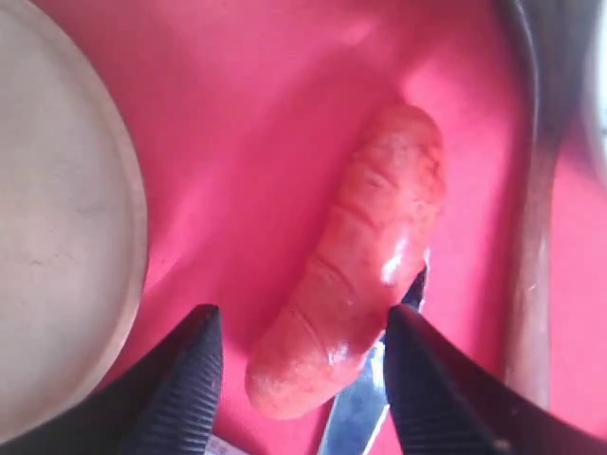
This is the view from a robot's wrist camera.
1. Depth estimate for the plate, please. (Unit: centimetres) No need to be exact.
14
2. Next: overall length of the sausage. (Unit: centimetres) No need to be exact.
9
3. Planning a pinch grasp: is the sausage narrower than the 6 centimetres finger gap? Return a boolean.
true
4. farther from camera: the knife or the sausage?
knife
